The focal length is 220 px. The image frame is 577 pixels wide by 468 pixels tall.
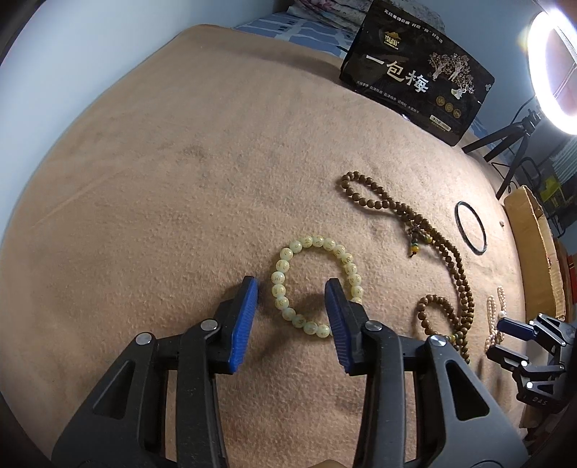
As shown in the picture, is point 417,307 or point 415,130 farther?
point 415,130

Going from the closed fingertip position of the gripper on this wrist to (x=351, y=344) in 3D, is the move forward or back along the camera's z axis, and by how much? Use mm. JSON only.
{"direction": "back", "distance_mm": 60}

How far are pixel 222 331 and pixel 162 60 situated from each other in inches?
13.55

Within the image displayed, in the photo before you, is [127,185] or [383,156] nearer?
[127,185]

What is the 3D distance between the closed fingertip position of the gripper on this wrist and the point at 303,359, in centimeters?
4.6

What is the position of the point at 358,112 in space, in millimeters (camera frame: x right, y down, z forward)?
(86, -143, 241)

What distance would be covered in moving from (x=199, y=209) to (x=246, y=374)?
103 millimetres

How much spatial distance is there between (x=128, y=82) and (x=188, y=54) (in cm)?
10.3

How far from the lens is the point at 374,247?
0.508 ft

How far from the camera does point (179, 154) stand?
0.15 meters

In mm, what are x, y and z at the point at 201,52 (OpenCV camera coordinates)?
(-131, -261, 235)

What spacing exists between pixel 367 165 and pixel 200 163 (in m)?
0.15

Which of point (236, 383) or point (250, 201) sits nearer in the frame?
point (236, 383)

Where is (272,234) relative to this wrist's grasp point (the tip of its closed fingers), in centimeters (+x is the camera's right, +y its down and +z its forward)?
(-1.0, -3.1, 0.9)

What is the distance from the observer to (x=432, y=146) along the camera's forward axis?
0.27m

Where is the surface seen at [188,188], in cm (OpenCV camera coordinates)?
(-6.8, -2.6, 13.8)

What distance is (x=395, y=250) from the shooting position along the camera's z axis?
159mm

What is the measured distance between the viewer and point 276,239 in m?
0.14

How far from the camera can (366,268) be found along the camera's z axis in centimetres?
14.5

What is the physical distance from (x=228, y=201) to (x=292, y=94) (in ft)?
0.53

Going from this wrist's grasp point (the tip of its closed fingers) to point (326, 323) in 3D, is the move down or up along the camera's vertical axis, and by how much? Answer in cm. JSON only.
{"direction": "down", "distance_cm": 2.2}

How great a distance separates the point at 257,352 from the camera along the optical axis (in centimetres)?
10.6

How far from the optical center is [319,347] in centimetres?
11.5

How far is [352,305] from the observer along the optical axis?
0.308 ft

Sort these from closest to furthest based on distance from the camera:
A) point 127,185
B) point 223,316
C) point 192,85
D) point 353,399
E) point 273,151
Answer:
point 223,316, point 353,399, point 127,185, point 273,151, point 192,85

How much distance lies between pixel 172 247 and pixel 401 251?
0.16 meters

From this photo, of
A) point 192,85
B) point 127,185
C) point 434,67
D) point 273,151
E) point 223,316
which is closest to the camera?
point 223,316
